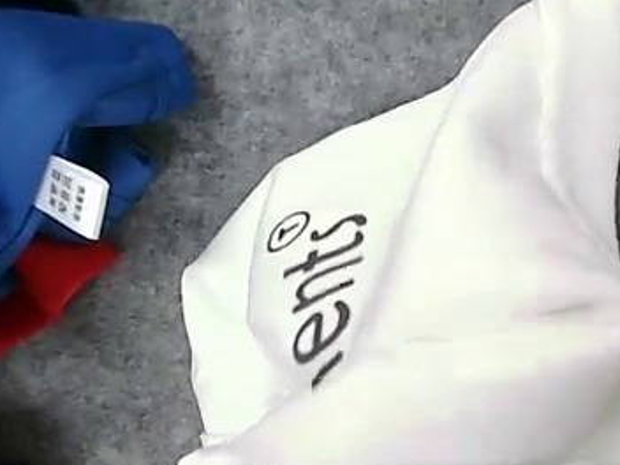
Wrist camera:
From the camera, how far is the red shirt near (27,303)? Roughly is fine.
Answer: About 20 cm from the camera.
Depth estimate for the spot at pixel (175,108), please. Roughly is fine.
Answer: Estimated at 19 cm.
Depth to the spot at pixel (307,453), please. Roughly is fine.
Answer: Roughly 11 cm.
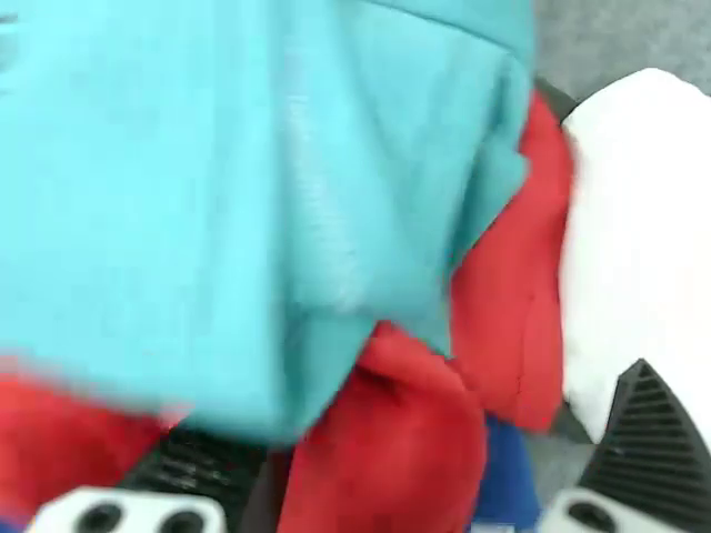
From the camera, how far is the spot at pixel (160,515)? Roughly is fine.
Answer: About 7 cm from the camera.
Depth estimate for the spot at pixel (674,59), please. Roughly is fine.
Answer: Estimated at 18 cm.
Depth to the spot at pixel (571,37), please. Roughly is fine.
Answer: Roughly 18 cm.
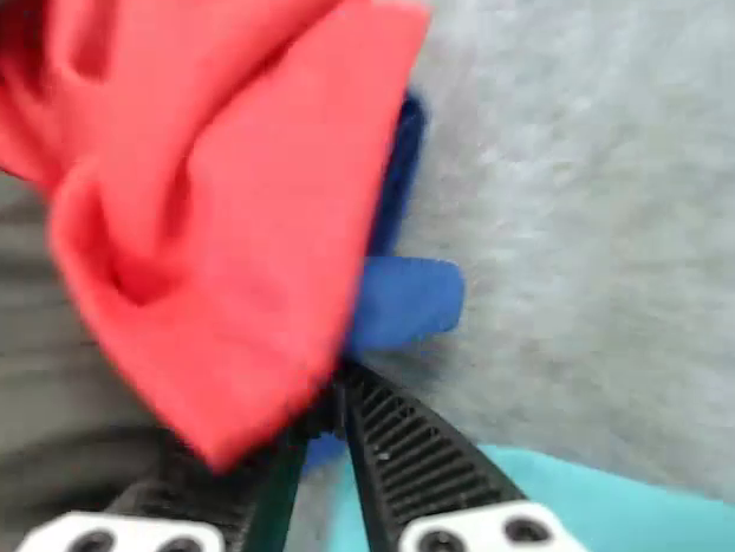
From the camera, how far is the spot at pixel (487,311)? Roughly is fine.
Answer: About 17 cm from the camera.
Depth estimate for the red shirt near (212,192), please. Roughly is fine.
Answer: Estimated at 10 cm.
Depth to the spot at pixel (144,502), please. Roughly is fine.
Answer: Roughly 8 cm.
